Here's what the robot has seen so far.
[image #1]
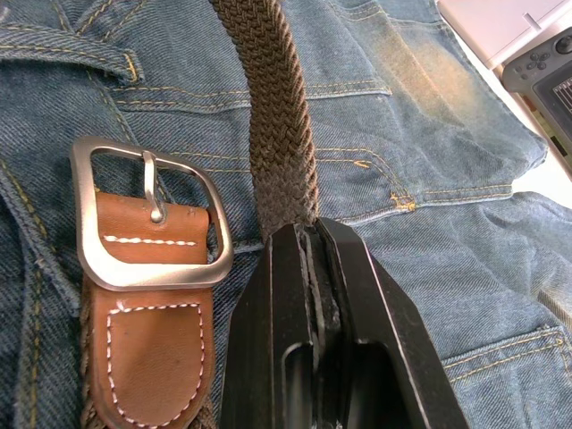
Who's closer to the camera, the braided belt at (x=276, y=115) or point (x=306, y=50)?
The braided belt at (x=276, y=115) is in front.
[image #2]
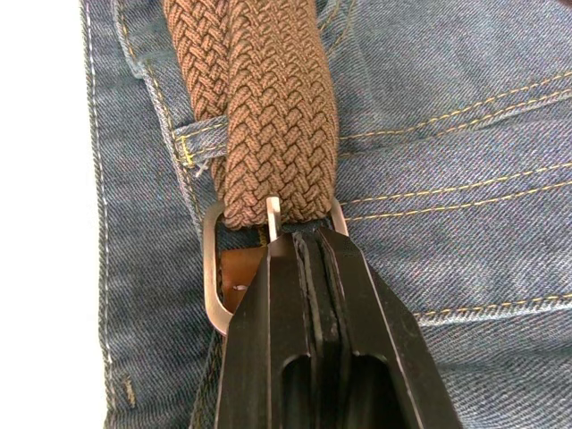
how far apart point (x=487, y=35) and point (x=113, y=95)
I get 158 mm.
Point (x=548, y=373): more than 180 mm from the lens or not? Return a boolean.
false
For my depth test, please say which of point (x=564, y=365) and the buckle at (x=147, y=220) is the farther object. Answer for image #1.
Point (x=564, y=365) is more distant.
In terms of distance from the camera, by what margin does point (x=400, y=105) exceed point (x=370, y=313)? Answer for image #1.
Around 202 mm deeper.
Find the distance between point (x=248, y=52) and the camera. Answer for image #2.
I'd estimate 103 mm.
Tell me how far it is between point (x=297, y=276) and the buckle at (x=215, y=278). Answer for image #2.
Around 32 mm, point to point.
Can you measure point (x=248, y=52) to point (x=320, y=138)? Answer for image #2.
approx 34 mm
